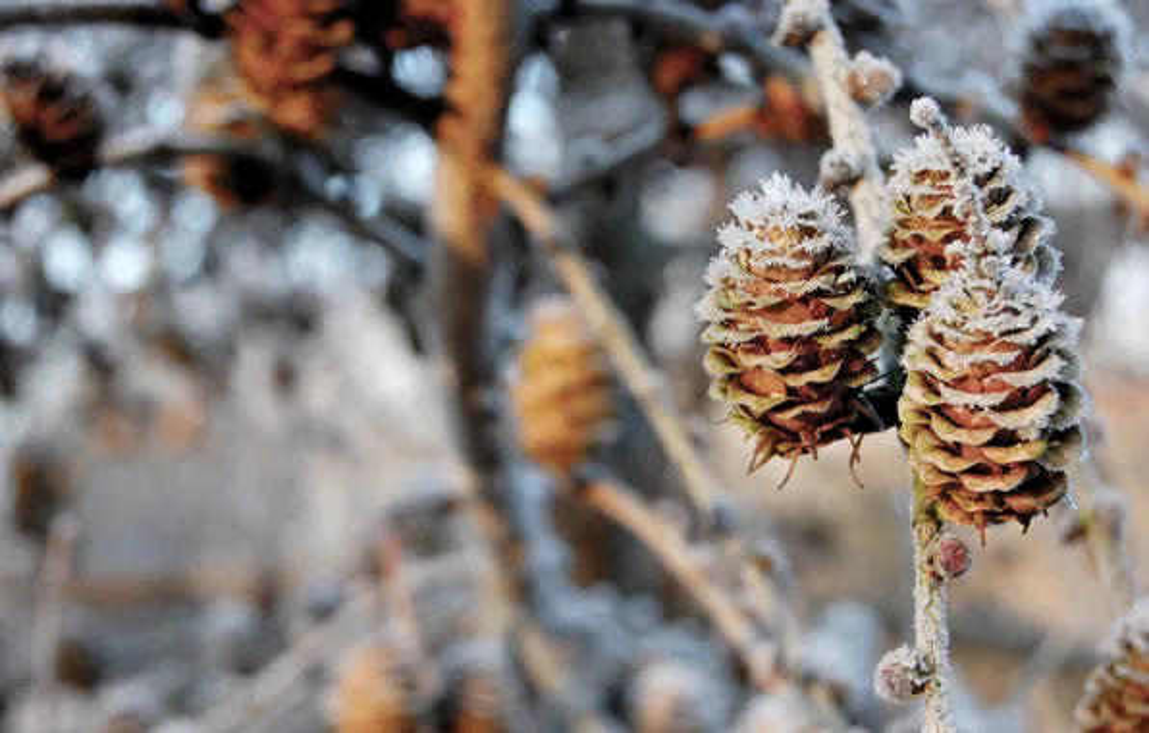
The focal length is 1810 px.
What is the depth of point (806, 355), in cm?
20.6
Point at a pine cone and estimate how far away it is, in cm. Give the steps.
Location: (789, 321)
Edge pixels: (777, 178), (797, 460)
Apparent span = √((797 - 777)² + (460 - 178)²) = 283 px
Real span ≈ 3.2 cm
Depth = focal length · real span / apparent span = 1810 · 3.2 / 283 = 20.5 cm
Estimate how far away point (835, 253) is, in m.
0.208
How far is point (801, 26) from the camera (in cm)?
24.5
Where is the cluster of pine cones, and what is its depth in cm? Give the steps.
Location: (949, 340)
Edge pixels: (721, 236), (1076, 413)
Apparent span = √((1076 - 721)² + (413 - 236)²) = 397 px
Real span ≈ 4.4 cm
Depth = focal length · real span / apparent span = 1810 · 4.4 / 397 = 20.1 cm
